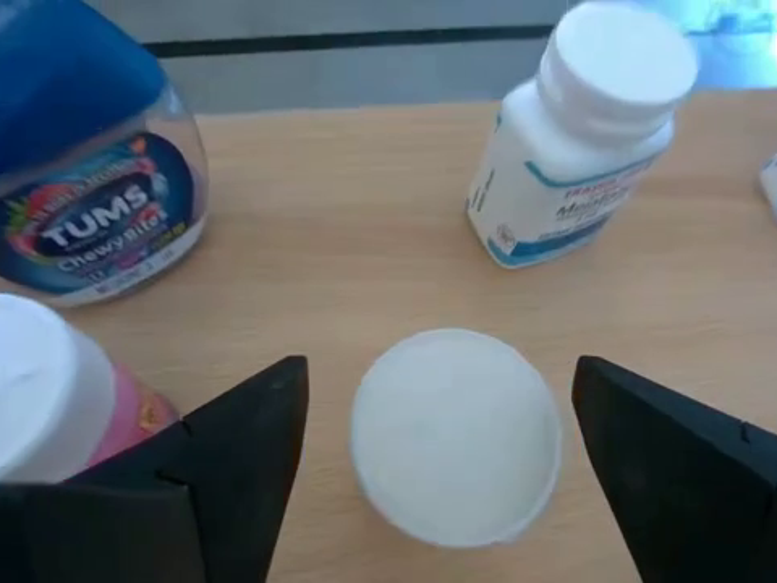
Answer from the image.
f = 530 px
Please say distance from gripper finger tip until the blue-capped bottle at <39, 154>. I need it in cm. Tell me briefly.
About 10.4 cm.
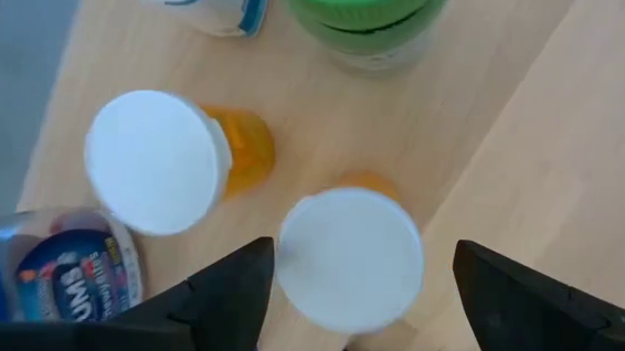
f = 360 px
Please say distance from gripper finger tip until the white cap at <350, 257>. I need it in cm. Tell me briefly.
About 0.5 cm.
